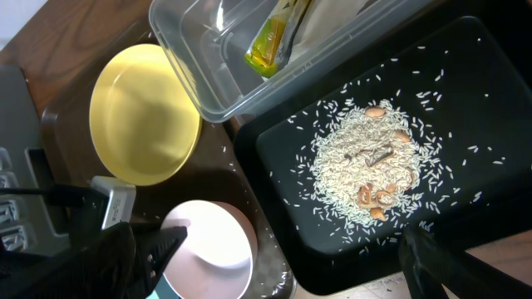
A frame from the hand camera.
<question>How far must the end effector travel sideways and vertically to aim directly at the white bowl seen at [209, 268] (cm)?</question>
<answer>6.7 cm to the left, then 20.2 cm down.</answer>
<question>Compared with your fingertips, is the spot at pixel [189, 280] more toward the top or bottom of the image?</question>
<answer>Bottom.</answer>
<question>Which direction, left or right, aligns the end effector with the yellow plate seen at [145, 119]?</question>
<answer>Left.</answer>
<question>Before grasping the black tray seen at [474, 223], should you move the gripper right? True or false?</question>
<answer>True.</answer>
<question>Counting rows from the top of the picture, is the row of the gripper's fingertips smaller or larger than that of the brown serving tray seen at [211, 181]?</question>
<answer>Larger.</answer>
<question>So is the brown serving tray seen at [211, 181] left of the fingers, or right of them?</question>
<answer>Left.</answer>
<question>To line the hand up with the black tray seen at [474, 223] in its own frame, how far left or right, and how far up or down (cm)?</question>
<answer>18.6 cm to the right, then 8.8 cm down.</answer>
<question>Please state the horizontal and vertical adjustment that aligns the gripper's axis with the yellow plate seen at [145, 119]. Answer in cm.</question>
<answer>16.5 cm to the left, then 4.6 cm down.</answer>
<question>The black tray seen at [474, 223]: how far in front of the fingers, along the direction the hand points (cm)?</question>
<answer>Approx. 11.7 cm.</answer>
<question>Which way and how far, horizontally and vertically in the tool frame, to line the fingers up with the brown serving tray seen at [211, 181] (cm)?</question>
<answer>6.7 cm to the left, then 10.7 cm down.</answer>
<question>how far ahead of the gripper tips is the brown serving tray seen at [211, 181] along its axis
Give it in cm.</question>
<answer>Approx. 21.8 cm.</answer>
